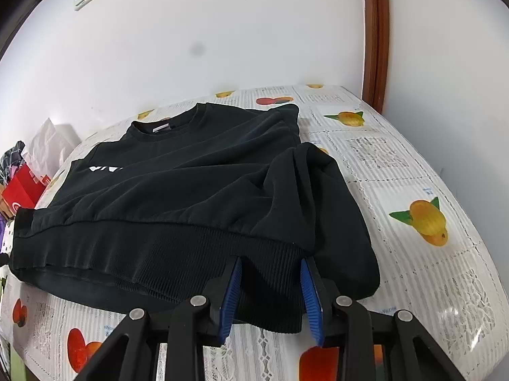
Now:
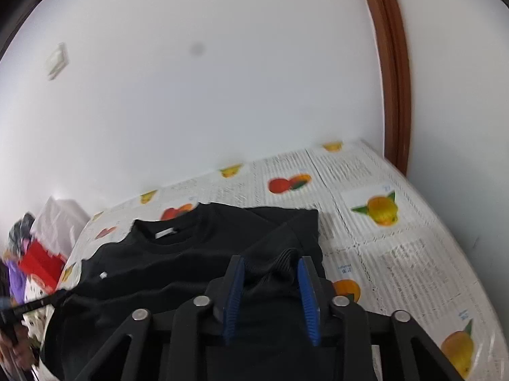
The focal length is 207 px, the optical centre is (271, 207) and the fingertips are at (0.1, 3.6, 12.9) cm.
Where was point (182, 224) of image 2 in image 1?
[178, 122]
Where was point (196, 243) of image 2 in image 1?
[190, 130]
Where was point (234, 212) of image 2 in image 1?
[227, 109]
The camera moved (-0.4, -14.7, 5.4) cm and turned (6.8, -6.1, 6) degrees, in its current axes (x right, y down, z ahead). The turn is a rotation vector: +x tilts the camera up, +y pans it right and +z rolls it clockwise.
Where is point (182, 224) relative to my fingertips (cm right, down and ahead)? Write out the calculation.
Match in image 1: (178, 122)
Lens distortion: too large to triangulate
Depth by eye ≈ 34.0 cm
Right of the camera ≈ -15.5 cm
Down from the camera ≈ 2.9 cm
From the fingertips = (right, down, depth) - fingertips = (-15.5, 2.9, 34.0) - (0.1, 3.6, 12.9) = (-15.6, -0.7, 21.1) cm
Between the fingers? no
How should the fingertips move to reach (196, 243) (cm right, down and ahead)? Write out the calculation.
Match in image 1: (190, 130)
Lens distortion: too large to triangulate
Depth by eye ≈ 30.7 cm
Right of the camera ≈ -11.8 cm
Down from the camera ≈ 5.6 cm
From the fingertips = (right, down, depth) - fingertips = (-11.8, 5.6, 30.7) - (0.1, 3.6, 12.9) = (-11.9, 2.0, 17.8) cm
Between the fingers? no
